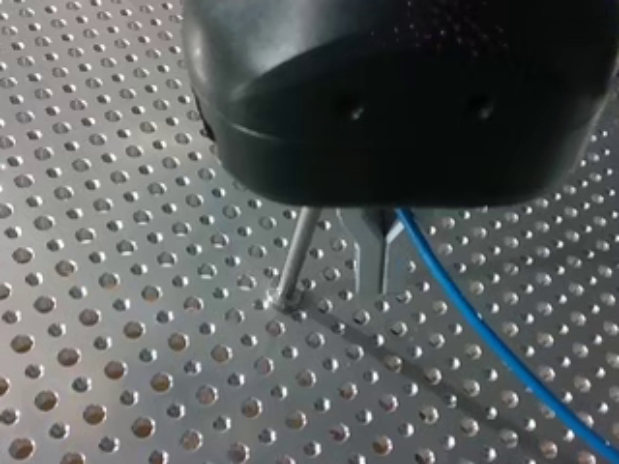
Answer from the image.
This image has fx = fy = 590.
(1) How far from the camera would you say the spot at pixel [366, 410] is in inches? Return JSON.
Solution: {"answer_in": 10.5}
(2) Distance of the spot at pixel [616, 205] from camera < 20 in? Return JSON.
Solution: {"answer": true}
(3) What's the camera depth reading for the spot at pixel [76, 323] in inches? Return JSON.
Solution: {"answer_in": 10.4}
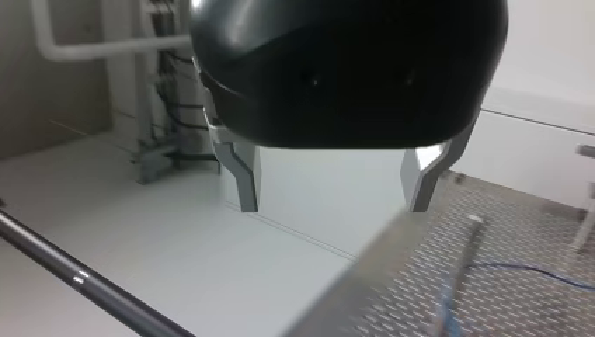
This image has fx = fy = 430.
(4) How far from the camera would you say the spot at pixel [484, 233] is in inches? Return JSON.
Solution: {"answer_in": 25.6}
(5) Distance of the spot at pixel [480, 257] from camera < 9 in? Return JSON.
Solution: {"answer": false}
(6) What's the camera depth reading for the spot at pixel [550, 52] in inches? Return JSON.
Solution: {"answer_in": 42.5}
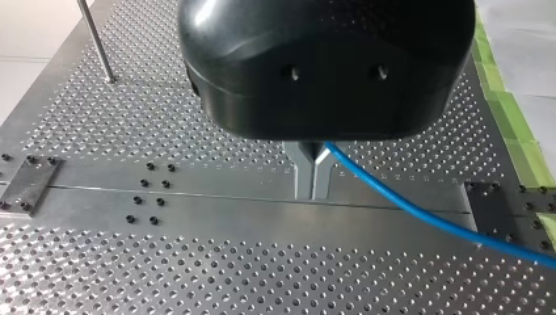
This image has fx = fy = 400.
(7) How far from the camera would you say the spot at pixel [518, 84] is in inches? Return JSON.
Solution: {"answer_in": 28.3}
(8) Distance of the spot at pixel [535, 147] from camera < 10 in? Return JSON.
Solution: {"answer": false}
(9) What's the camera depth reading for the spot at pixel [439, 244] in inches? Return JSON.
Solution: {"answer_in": 19.8}
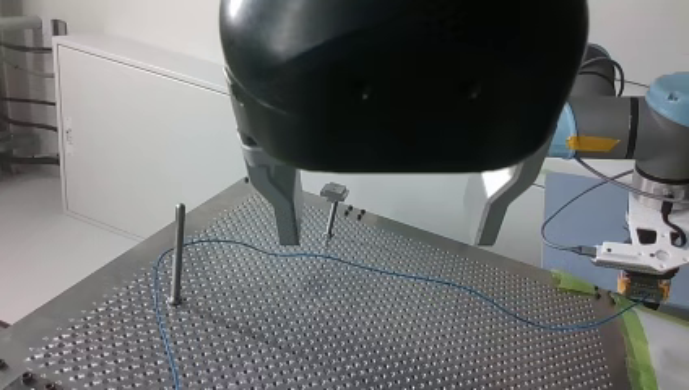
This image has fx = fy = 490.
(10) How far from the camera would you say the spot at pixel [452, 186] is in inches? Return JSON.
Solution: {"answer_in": 58.5}
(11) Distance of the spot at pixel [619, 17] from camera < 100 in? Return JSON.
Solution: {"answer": true}
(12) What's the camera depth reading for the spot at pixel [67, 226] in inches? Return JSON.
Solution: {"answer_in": 77.0}
